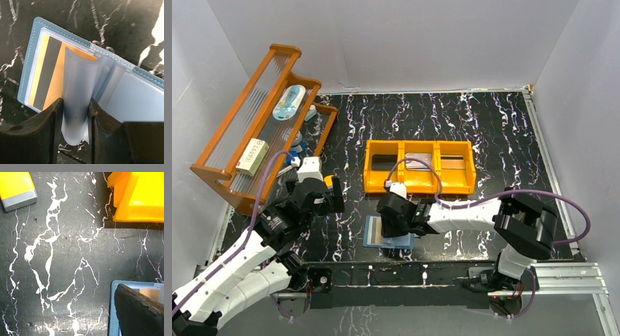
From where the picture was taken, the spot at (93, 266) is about 30.4 centimeters away.
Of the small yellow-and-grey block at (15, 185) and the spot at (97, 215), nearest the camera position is the small yellow-and-grey block at (15, 185).
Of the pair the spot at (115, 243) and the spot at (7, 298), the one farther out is the spot at (115, 243).
